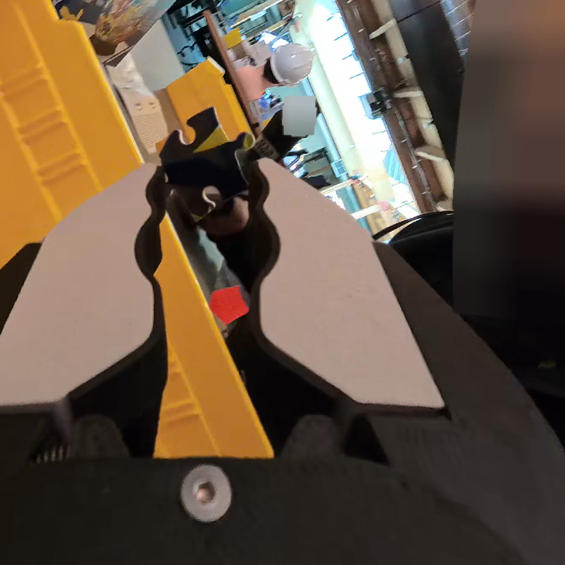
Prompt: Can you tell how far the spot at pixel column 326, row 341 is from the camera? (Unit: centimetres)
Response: 8 centimeters.

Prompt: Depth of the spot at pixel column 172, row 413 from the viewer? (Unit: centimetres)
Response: 23 centimeters.

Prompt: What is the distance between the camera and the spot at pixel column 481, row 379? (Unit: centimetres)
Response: 8 centimeters.

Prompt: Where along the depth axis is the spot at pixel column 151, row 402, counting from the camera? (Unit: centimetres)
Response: 8 centimeters.

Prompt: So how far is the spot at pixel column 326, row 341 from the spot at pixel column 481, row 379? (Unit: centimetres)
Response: 2 centimeters.

